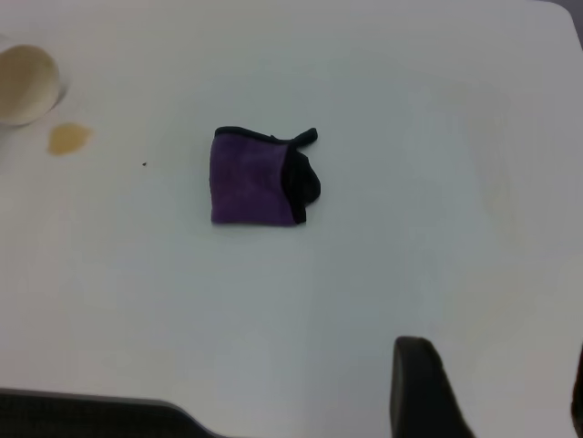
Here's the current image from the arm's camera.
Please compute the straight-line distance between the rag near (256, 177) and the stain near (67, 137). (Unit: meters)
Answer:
0.215
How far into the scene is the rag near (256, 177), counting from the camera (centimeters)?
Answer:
57.0
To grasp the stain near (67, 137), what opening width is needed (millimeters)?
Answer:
42
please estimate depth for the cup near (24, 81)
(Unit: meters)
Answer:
0.620
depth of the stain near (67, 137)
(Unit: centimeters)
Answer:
60.7
